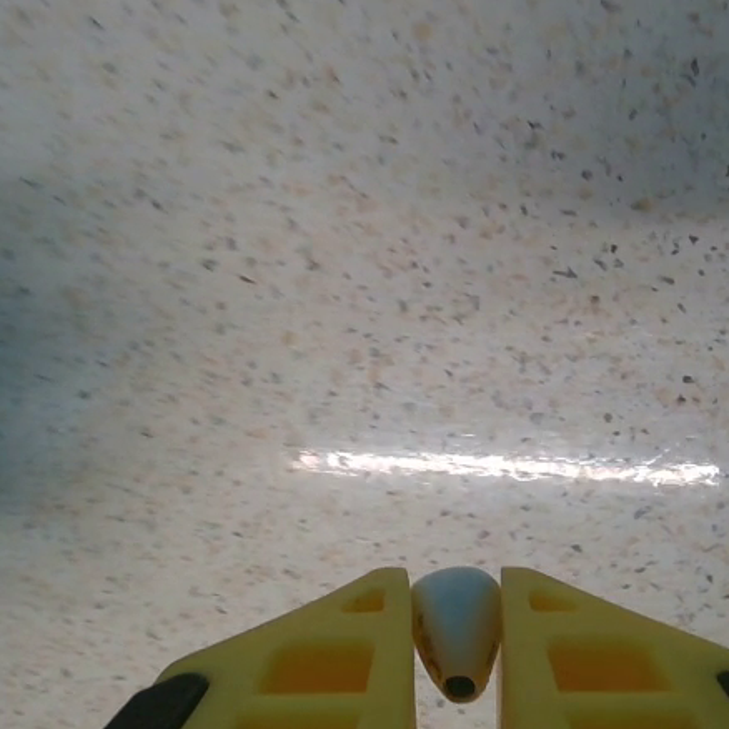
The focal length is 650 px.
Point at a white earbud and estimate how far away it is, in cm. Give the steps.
Position in the image: (455, 598)
Edges: (456, 568), (456, 701)
Size in pixels = 701 - 568 = 133 px
Physical size ≈ 1.7 cm
Distance from the camera = focal length × physical size / size in pixels = 650 × 1.7 / 133 = 8.3 cm
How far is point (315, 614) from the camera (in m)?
0.076
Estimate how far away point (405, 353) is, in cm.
17.2
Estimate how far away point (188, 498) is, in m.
0.212
